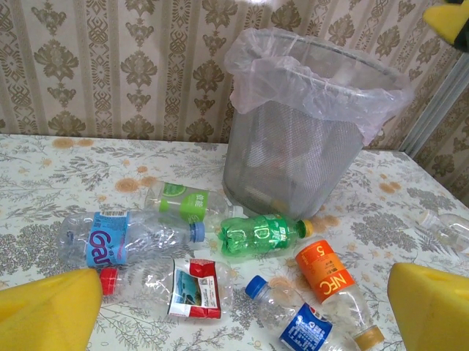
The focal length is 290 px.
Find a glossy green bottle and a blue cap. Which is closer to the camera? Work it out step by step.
Glossy green bottle: pixel (262, 234), depth ≈ 44.3 cm
Blue cap: pixel (258, 283), depth ≈ 38.2 cm
Comparison: 38.2 < 44.3
Closer to the camera: blue cap
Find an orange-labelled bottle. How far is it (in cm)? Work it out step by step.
Location: (333, 284)
Edges: (322, 305), (355, 284)
Span in the image = sqrt((355 - 322)^2 + (305 - 284)^2) = 39 px
Physical span ≈ 5.6 cm
Distance from the camera = focal length * physical span / span in the image = 290 * 5.6 / 39 = 41.6 cm
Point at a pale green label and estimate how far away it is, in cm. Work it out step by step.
Location: (183, 200)
Edges: (161, 198), (206, 208)
Span in the image = sqrt((206 - 161)^2 + (208 - 198)^2) = 46 px
Physical span ≈ 7.2 cm
Distance from the camera = focal length * physical span / span in the image = 290 * 7.2 / 46 = 45.4 cm
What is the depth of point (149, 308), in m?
0.367
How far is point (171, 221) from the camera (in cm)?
43.8
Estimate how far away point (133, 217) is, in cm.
41.9
